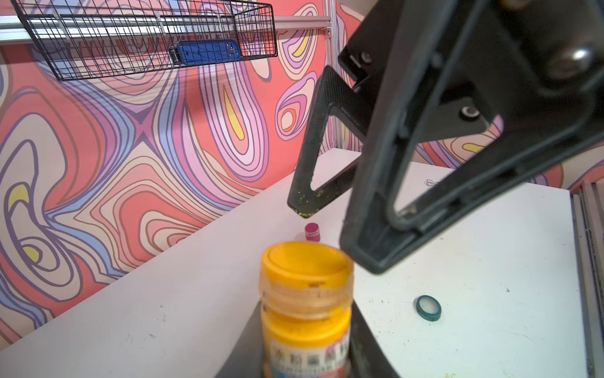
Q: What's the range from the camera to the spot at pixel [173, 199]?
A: Around 54.5 cm.
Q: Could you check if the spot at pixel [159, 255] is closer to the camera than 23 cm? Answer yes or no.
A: no
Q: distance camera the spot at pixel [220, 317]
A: Depth: 37.0 cm.
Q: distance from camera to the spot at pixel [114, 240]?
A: The camera is 47.3 cm from the spot at pixel [114, 240].
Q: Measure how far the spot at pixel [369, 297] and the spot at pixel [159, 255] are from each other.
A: Roughly 49.8 cm in a straight line.
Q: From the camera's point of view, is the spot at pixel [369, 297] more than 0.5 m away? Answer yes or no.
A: no
